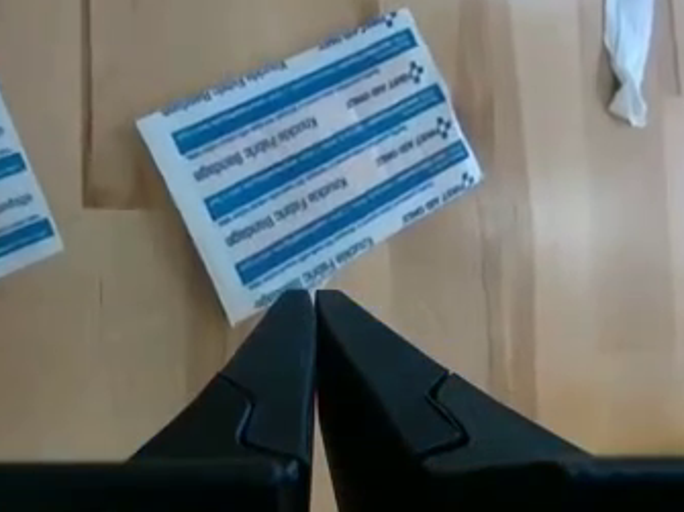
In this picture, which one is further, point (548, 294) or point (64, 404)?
point (548, 294)

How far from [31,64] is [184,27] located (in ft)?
0.127

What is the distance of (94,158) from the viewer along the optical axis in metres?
0.147

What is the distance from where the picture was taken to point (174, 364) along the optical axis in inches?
6.20

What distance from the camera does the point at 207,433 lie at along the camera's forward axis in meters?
0.062

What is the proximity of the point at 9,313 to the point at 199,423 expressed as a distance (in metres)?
0.093

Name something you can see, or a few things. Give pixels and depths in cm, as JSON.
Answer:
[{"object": "striped packet", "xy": [309, 156], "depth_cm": 17.8}]

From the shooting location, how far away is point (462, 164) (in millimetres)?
208

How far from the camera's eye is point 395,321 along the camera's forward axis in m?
0.193

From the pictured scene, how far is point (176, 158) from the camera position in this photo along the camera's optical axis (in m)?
0.157

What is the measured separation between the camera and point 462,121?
209mm

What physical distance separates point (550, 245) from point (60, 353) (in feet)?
0.519

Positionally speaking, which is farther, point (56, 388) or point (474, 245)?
point (474, 245)

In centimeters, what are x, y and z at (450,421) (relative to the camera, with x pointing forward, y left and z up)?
(6.7, -1.0, -1.6)

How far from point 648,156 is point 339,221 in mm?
139

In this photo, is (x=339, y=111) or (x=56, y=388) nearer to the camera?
(x=56, y=388)

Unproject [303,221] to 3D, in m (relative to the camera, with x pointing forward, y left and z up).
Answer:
(0.177, 0.011, 0.009)

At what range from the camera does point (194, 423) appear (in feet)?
0.210
